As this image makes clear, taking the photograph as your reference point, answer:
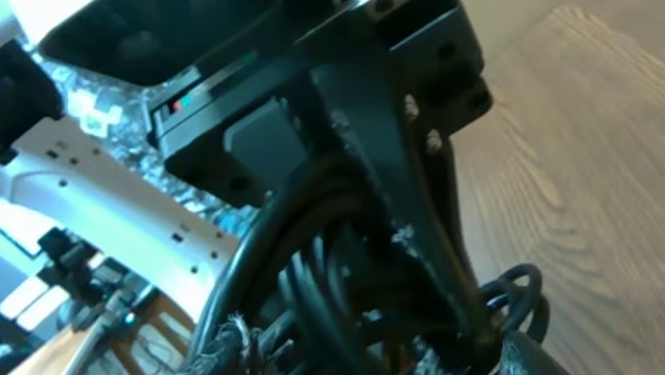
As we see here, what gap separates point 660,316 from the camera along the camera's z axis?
0.360 metres

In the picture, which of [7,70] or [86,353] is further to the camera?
[86,353]

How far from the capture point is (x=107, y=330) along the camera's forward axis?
68.48 inches

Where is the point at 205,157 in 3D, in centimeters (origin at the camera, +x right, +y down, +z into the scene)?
(-3.6, -0.9, 16.5)

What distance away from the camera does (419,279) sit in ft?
0.447

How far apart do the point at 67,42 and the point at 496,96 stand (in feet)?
2.417

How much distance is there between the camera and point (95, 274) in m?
1.789

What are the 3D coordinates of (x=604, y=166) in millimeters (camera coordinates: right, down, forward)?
(253, -19, 505)

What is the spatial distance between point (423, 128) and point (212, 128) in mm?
59

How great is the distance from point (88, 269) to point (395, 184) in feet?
5.945

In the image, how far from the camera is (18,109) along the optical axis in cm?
40.4

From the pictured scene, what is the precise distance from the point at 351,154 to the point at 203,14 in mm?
48

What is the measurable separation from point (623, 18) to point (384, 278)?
0.683 meters

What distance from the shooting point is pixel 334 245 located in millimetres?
129

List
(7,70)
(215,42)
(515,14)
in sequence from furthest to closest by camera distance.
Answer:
(515,14)
(7,70)
(215,42)

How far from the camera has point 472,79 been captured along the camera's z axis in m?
0.182

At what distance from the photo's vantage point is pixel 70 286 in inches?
67.73

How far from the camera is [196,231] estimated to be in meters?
0.436

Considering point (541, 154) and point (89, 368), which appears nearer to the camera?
point (541, 154)

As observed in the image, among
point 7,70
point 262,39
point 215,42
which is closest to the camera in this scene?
point 215,42

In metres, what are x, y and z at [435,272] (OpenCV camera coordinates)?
(0.025, 0.020, 0.134)

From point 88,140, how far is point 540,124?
0.472 m

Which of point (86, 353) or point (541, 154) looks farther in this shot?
point (86, 353)
